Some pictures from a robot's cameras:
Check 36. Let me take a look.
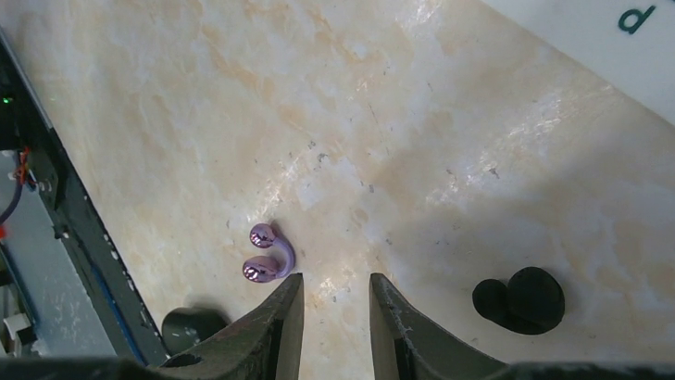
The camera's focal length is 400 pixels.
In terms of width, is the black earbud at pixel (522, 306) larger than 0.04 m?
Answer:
Nope.
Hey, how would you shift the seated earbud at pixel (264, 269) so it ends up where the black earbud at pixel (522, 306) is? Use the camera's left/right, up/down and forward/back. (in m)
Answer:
Right by 0.096 m, down by 0.003 m, back by 0.078 m.
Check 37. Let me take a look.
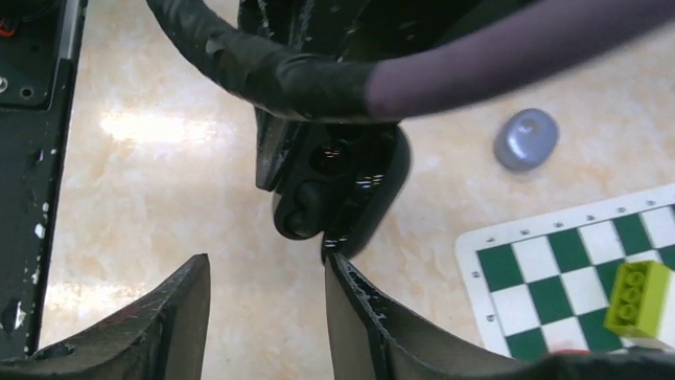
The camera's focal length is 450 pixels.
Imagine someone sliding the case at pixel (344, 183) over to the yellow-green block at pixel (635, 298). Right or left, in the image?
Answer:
Right.
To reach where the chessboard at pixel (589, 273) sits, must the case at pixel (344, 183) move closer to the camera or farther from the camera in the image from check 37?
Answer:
Farther.
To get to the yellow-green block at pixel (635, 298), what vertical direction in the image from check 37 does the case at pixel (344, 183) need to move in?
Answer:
Down.
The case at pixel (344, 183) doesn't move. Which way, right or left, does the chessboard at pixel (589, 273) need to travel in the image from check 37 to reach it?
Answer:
Left.
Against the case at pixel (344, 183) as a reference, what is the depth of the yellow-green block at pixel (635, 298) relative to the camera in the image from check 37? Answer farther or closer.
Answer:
Farther.
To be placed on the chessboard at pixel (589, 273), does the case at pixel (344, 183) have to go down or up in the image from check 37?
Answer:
Down.
